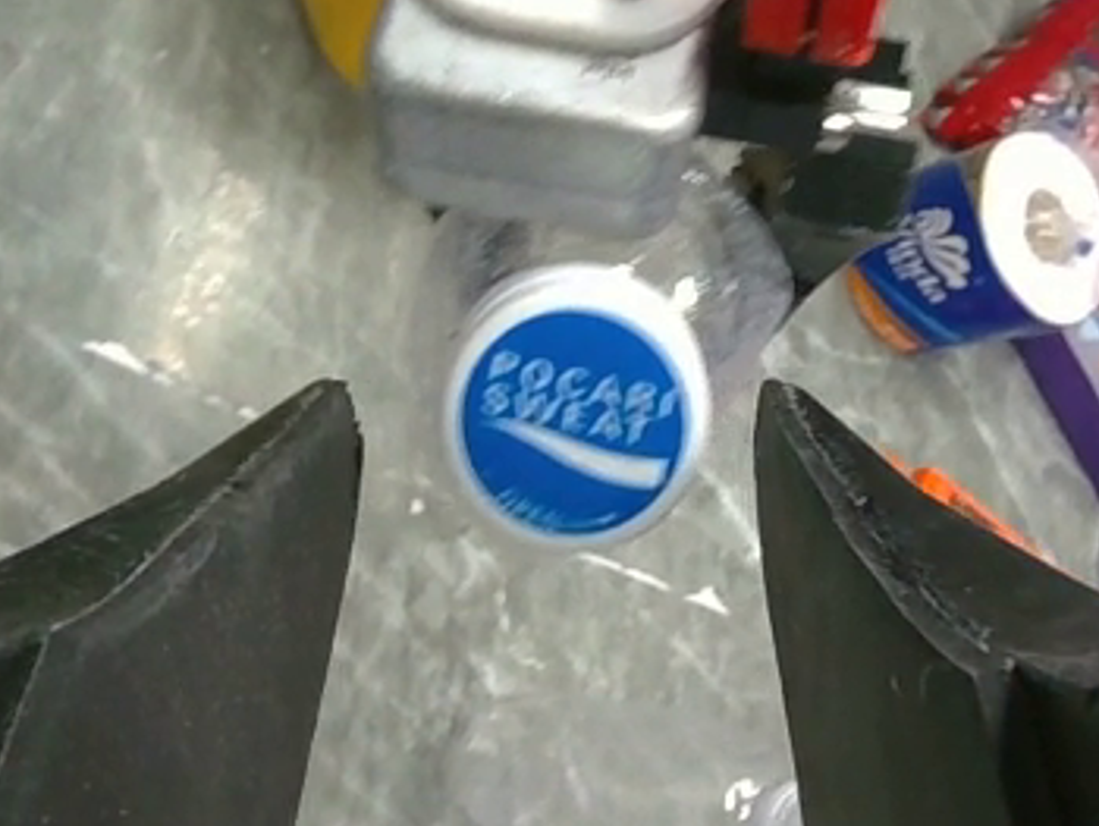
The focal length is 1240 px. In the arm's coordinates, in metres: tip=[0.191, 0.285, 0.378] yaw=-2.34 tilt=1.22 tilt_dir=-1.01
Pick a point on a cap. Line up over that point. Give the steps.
Cap: at (573, 406)
Going straight down, the gripper lands at: (551, 412)
Error right in the picture ≈ -0.006 m
Error up in the picture ≈ -0.002 m
Picture right, in the arm's axes = (cos(yaw), sin(yaw)) = (cos(-2.34), sin(-2.34)) = (-0.696, -0.718)
Picture up, in the arm's axes = (-sin(yaw), cos(yaw)) = (0.718, -0.696)
Move = error right × picture right + error up × picture up = -0.006 × (-0.696, -0.718) + (-0.002) × (0.718, -0.696) = (0.003, 0.006) m
New position = tip + move = (0.191, 0.285) + (0.003, 0.006) = (0.194, 0.291) m
Distance to move = √(0.003² + 0.006²) = 0.007 m
Already lined up (within 0.02 m)? 0.007 < 0.02, so yes
